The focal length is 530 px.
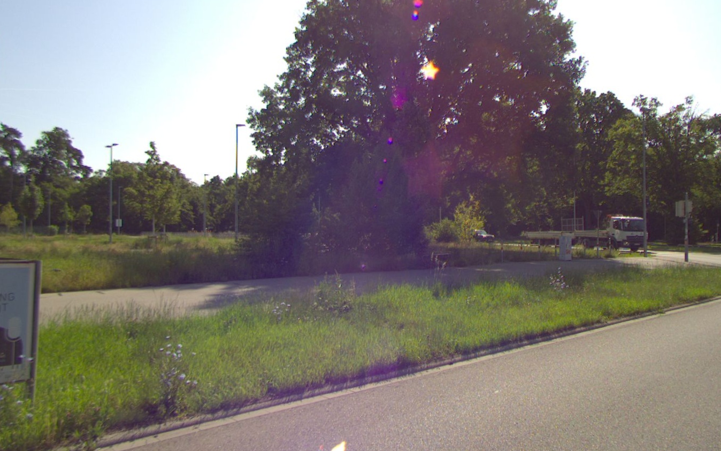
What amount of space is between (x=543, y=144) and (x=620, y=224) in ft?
43.5

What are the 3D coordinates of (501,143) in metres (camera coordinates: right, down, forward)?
(8.52, -4.74, 31.89)

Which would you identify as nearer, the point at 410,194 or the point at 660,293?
the point at 660,293

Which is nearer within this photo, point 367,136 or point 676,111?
point 367,136

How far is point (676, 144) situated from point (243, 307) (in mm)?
59642

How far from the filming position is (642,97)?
2051 inches

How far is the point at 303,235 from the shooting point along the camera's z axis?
59.8 feet

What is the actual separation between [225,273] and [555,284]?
26.7 feet

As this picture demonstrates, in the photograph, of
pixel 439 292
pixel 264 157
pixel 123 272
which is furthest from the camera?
pixel 264 157

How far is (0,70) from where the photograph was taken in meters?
4.23

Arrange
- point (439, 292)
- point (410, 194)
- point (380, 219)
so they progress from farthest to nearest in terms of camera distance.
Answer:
point (410, 194)
point (380, 219)
point (439, 292)

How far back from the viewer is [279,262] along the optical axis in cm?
1523

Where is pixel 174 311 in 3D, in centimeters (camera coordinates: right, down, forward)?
(-274, 122, 789)

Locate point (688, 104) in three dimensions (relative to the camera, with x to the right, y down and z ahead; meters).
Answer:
(32.35, -11.45, 51.88)

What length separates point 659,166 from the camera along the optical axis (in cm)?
5269

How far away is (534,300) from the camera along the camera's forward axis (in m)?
9.73

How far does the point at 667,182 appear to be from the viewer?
51.7 meters

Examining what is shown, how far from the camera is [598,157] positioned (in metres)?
74.5

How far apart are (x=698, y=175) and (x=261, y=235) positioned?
5085cm

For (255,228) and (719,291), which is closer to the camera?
(719,291)

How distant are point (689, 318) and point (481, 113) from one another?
2613 centimetres

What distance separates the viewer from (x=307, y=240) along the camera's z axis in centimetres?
1586

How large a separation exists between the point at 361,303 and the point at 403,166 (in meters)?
11.3
